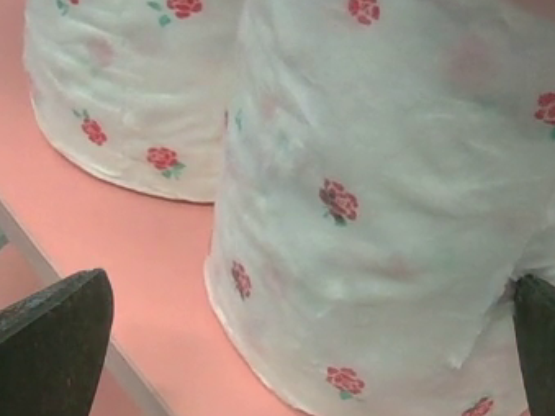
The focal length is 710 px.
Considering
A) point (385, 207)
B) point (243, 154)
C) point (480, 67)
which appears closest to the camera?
point (480, 67)

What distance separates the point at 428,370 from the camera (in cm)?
15.9

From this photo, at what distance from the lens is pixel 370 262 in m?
0.144

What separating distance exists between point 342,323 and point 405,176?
0.041 meters

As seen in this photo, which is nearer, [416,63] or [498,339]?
[416,63]

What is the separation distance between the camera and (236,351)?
18.8cm

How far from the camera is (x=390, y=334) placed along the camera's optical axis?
0.154 metres

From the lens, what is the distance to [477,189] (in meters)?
0.129

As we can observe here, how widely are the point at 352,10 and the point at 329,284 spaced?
58mm

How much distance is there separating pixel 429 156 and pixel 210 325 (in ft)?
0.294

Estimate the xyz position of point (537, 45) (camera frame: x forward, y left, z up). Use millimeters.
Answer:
(111, -42, 26)

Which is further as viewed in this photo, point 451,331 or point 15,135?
point 15,135

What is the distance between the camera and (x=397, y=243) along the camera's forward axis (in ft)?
0.458

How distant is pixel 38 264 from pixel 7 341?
11.1cm

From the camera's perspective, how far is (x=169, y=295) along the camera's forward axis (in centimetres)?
20.0

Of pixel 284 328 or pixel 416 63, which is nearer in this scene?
pixel 416 63

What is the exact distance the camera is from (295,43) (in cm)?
13.6

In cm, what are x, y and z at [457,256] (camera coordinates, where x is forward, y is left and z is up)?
(13.8, -3.6, -1.0)

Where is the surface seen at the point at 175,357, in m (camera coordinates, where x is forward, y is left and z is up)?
(0.185, 0.026, -0.039)

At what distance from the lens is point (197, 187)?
0.221 meters

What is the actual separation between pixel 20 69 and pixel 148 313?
0.130 metres

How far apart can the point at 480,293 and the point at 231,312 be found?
0.068 m

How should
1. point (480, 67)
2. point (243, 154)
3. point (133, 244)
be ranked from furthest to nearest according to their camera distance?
point (133, 244) > point (243, 154) > point (480, 67)
